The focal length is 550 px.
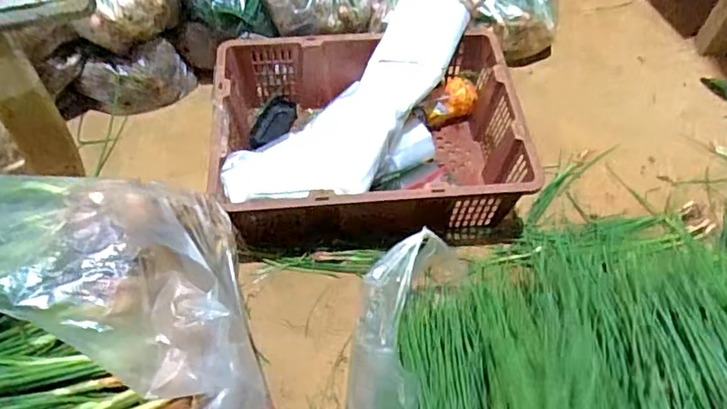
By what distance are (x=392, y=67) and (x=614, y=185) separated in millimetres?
436

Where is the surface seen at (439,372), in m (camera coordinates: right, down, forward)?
(0.088, 0.196, 0.642)

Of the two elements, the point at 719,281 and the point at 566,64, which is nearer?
the point at 719,281

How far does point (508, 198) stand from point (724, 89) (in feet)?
1.92

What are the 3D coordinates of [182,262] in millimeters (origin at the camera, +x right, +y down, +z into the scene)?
(-114, 37, 350)

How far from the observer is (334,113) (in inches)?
36.34

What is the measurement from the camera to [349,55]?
0.95 metres

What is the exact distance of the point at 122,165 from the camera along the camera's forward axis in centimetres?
93.4

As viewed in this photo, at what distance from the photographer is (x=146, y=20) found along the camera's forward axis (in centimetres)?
89.4

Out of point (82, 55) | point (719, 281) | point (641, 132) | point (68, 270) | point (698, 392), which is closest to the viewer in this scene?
point (68, 270)

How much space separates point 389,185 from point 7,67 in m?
0.52

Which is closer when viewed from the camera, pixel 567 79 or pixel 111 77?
pixel 111 77

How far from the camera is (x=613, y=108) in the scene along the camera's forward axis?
104.9 cm

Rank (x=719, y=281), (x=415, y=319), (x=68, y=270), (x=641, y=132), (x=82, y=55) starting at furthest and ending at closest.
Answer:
(x=641, y=132), (x=82, y=55), (x=415, y=319), (x=719, y=281), (x=68, y=270)

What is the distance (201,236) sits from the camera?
45.6 cm

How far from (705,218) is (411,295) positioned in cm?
51.7

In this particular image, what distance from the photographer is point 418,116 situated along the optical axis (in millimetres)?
942

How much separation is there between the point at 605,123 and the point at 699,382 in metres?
0.61

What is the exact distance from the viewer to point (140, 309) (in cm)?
32.9

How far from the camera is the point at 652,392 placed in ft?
1.72

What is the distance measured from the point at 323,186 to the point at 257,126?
244 mm

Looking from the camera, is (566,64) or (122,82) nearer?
(122,82)

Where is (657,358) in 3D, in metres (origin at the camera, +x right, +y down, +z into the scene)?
(0.287, 0.150, 0.541)
